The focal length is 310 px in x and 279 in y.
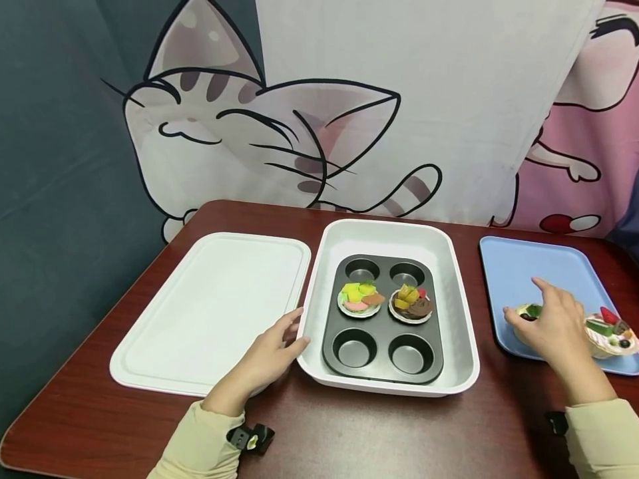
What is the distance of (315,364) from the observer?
0.461m

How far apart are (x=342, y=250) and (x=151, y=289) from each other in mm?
360

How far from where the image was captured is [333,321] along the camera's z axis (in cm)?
50.3

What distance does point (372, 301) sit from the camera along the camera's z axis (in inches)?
19.44

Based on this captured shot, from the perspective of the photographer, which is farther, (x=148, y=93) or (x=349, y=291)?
(x=148, y=93)

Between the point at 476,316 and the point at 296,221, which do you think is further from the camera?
the point at 296,221

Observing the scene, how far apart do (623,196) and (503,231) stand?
0.746ft

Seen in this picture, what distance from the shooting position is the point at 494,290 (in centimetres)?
55.0

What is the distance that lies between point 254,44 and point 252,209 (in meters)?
0.390

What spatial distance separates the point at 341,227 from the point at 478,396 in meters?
0.394

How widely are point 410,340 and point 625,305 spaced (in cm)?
42.9

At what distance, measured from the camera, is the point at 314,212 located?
802 mm

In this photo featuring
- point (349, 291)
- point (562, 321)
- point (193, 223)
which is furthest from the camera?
point (193, 223)

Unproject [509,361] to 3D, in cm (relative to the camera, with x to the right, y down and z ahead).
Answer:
(29.9, 21.3, 46.4)

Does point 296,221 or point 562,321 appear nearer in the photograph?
point 562,321

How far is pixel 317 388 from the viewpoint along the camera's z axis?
443mm

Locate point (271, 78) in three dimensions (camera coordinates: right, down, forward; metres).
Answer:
(-0.085, -0.323, 0.573)

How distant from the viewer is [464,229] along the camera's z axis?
716 millimetres

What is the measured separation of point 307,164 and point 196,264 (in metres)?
0.325

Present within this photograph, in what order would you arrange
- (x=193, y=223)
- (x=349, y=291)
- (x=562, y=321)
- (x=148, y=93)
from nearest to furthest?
1. (x=562, y=321)
2. (x=349, y=291)
3. (x=148, y=93)
4. (x=193, y=223)

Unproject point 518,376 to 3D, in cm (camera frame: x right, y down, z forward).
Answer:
(30.1, 23.1, 44.4)

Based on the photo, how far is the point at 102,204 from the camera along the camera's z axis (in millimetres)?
517

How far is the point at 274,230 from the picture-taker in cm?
73.9
